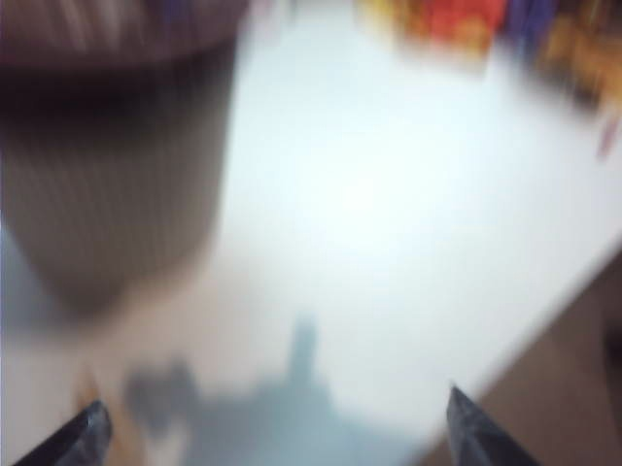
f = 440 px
farther target (the point at <194, 134>, the table seen at <389, 194>): The table seen at <389, 194>.
